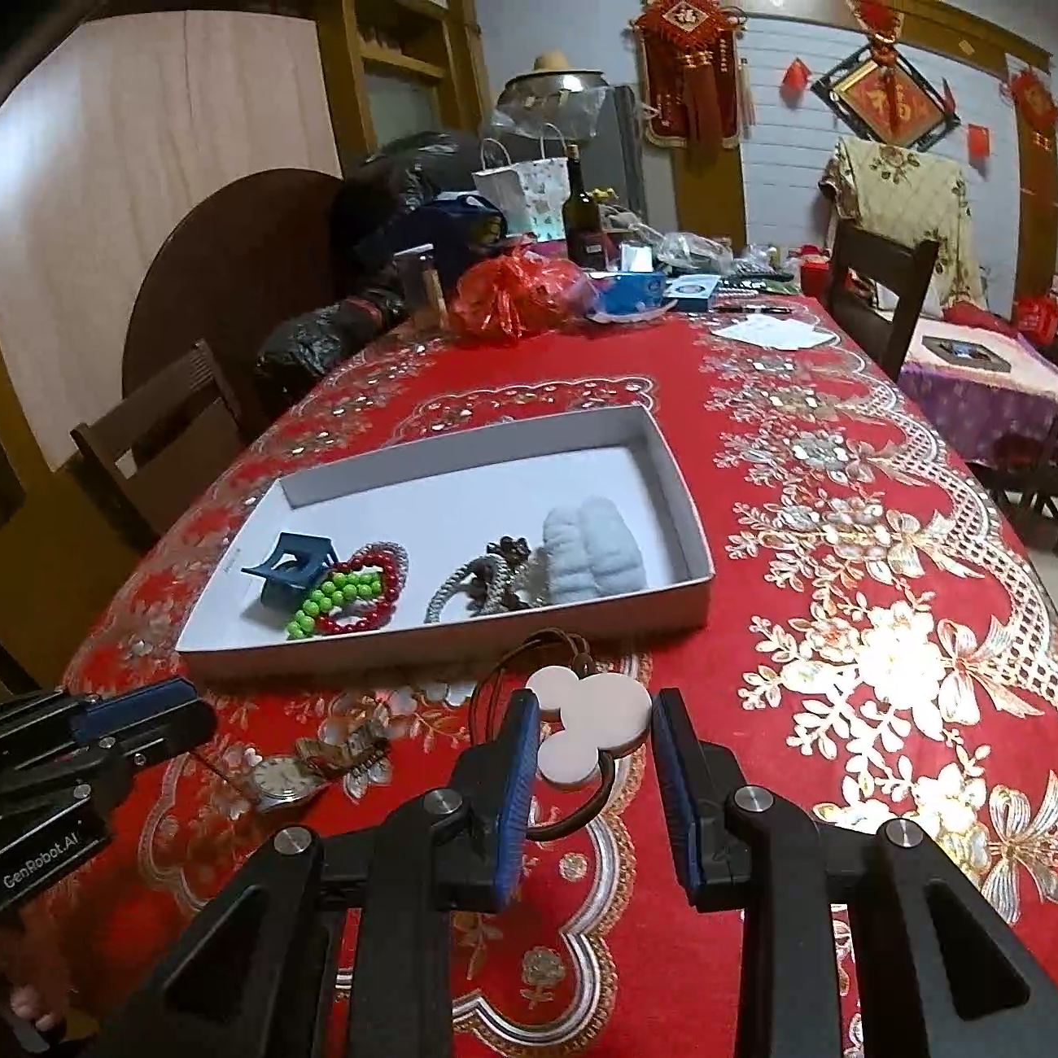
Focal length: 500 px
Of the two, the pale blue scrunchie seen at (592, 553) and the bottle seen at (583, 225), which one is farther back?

The bottle

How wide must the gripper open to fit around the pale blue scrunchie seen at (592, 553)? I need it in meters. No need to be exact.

0.05 meters

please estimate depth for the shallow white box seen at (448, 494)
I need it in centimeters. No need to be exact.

38 centimeters

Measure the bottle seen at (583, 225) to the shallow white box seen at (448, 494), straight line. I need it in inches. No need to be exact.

30 inches

